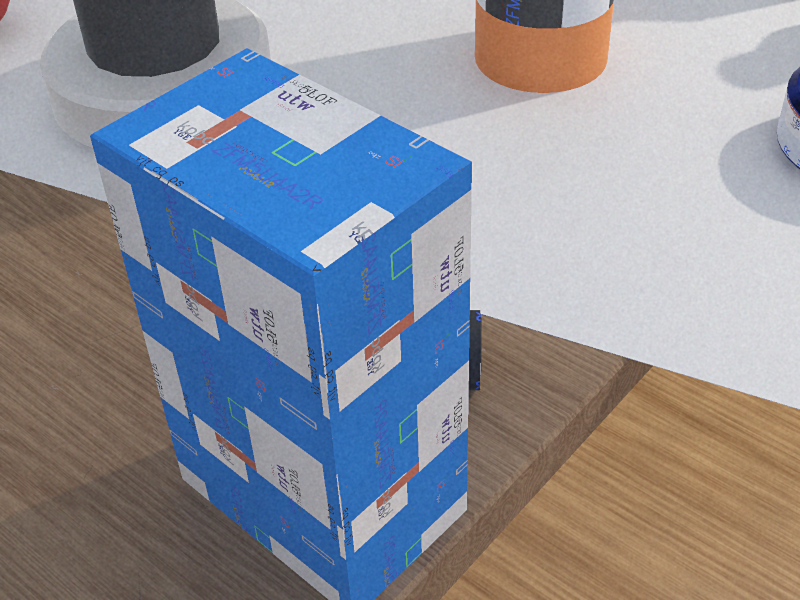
The scene depth at the spot at <638, 478> is 50.7 inches.
The box at <302, 313> lies at roughly 11.6 inches from the camera.
From where the picture was taken, the spot at <409, 295> is about 12.6 inches away.
Measured point to point, the box at <302, 313> and the spot at <591, 469> are 41.3 inches apart.
Comparing how far the spot at <366, 123> and the spot at <591, 469> are from the camera, the farther is the spot at <591, 469>.
Between the spot at <516, 523> and the spot at <201, 273>, the greater distance from the camera belongs to the spot at <516, 523>.
Measured from the camera, the spot at <694, 489> is 50.1 inches away.
Going straight from the spot at <366, 123> to the spot at <409, 295> covers 2.0 inches.
